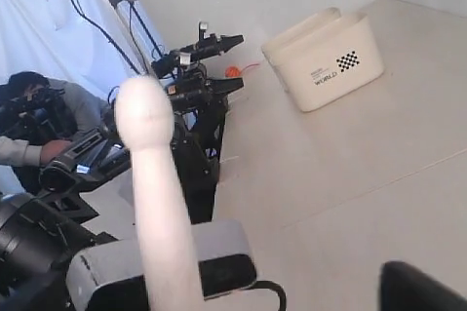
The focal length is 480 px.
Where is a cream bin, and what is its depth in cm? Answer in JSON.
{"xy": [325, 56], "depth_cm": 112.4}
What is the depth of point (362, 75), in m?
1.128
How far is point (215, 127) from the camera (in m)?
1.546
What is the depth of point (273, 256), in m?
0.709
